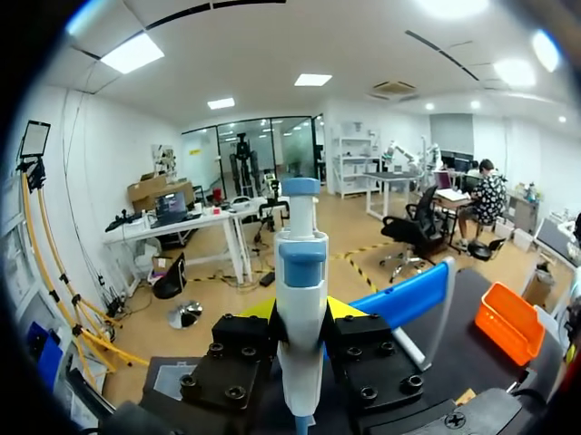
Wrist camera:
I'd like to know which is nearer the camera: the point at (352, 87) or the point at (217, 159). The point at (352, 87)
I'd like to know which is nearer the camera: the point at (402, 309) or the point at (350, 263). The point at (402, 309)
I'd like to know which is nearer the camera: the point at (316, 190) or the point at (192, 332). The point at (316, 190)
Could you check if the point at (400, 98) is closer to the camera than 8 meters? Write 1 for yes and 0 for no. 1
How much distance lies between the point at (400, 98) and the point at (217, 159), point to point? Approximately 5.22 meters
